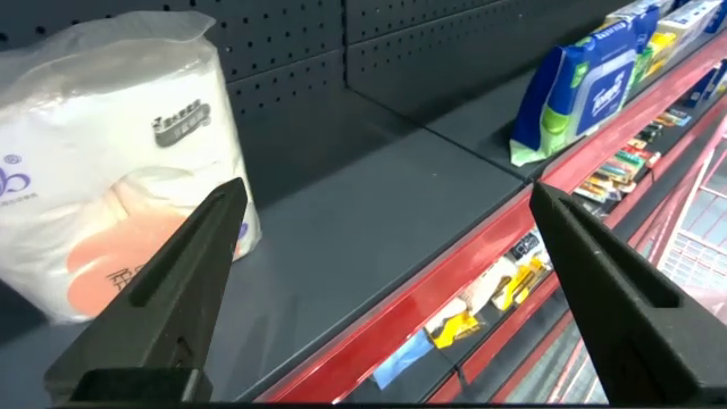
- Give me the direct distance from the spot at pixel (517, 339) to the spot at pixel (40, 367). [millimetres]
- about 1081 mm
- Find which of the spot at pixel (459, 349) and the tissue pack at (115, 160) lies farther from the camera.
- the spot at pixel (459, 349)
- Determine the distance from the spot at pixel (459, 349) to the tissue pack at (115, 160). [millimetres]
- about 640 mm
- Is the spot at pixel (667, 157) farther from the camera than the spot at pixel (70, 270), or is it the other way around?
- the spot at pixel (667, 157)
- Is the spot at pixel (40, 367) more distant from the camera than 600 mm? (Y/N)
- N
- Need depth of the spot at pixel (66, 48) from the camera. [millimetres]
- about 193 mm
- At what distance from the camera does the spot at pixel (517, 339) appear? [millimetres]
- about 1056 mm
- What distance separates the spot at pixel (667, 157) from the spot at pixel (66, 48)? [millimetres]
- about 1374 mm
